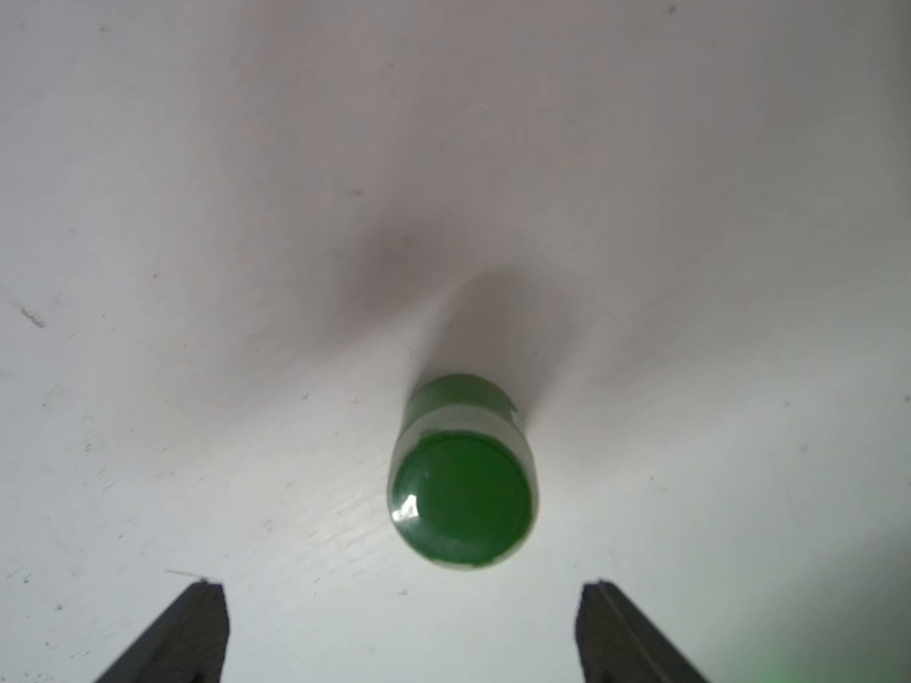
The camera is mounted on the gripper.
1. Left/right offset of the green paint can located at [461, 496] with respect to the end effector in inches? Tell me briefly.
Just about 0.5 inches to the right.
2. Along the approach vector, what's the offset from the TCP to the green paint can located at [461, 496] in inches? Tell me briefly.
The green paint can located at [461, 496]: 0.7 inches.
3. What vertical correction in the tool frame aligns the tool tip with the green paint can located at [461, 496] in inches? Tell me briefly.
0.4 inches up in the wrist view.
